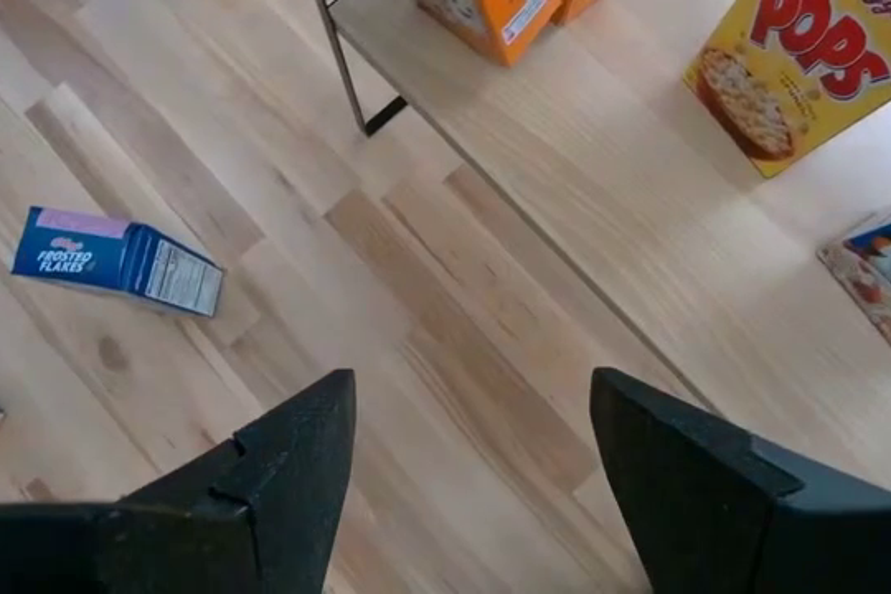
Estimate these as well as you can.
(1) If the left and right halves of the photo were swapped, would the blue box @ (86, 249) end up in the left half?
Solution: no
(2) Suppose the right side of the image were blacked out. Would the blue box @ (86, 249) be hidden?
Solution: no
